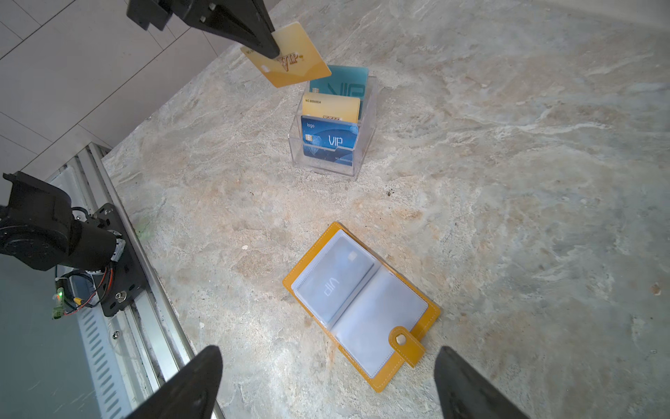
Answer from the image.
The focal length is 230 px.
Input: In top-left-origin pixel coordinates, would checking whether the y of the gold card at (293, 59) is below the y of the sleeved blue card at (332, 283) numerically return true?
Output: yes
Input: Taking the top-left corner as the origin, which would have the maximum y pixel coordinate, the sleeved blue card at (332, 283) or the gold card at (293, 59)?
Output: the sleeved blue card
